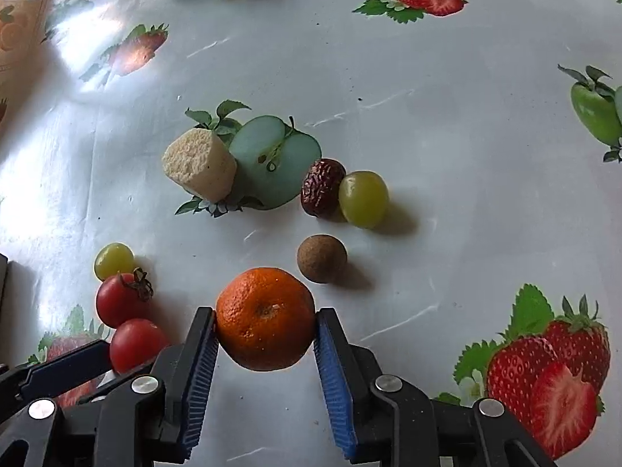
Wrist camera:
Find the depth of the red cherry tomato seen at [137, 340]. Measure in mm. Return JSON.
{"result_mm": 154}
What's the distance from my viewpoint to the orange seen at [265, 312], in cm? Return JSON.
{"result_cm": 11.0}
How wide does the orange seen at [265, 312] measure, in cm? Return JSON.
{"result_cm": 3.2}
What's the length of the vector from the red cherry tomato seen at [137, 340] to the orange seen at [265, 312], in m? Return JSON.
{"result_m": 0.079}
